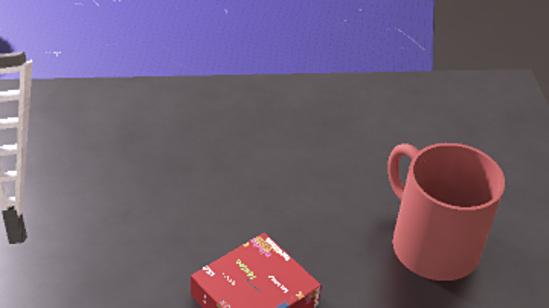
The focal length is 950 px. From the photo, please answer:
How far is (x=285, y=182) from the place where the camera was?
0.921 meters

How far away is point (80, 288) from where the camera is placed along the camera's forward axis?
0.810 meters

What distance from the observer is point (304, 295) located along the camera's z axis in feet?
2.581

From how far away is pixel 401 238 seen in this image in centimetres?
84.4

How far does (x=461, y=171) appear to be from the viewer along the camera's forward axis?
33.69 inches

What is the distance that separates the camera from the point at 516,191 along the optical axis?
3.062 feet

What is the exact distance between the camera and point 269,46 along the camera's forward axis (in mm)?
1078

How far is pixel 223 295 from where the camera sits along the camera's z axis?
78.1 centimetres
